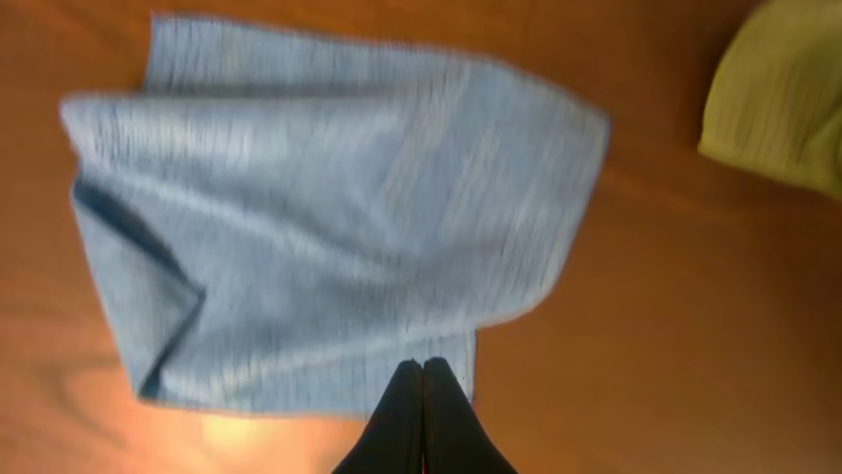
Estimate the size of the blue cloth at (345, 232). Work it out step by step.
True size ≈ 31.3 cm
Opposite edges: (72, 196), (561, 262)
Size in the image = √((561 - 72)² + (262 - 196)²) = 493 px
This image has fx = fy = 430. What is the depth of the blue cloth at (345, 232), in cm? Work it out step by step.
Distance = focal length × true size / size in the image = 430 × 31.3 / 493 = 27.3 cm
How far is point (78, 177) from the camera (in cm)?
27.3
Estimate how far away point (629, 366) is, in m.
0.282
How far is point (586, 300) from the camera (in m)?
0.281
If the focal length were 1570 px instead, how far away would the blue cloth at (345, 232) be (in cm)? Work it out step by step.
Distance = focal length × true size / size in the image = 1570 × 31.3 / 493 = 99.7 cm
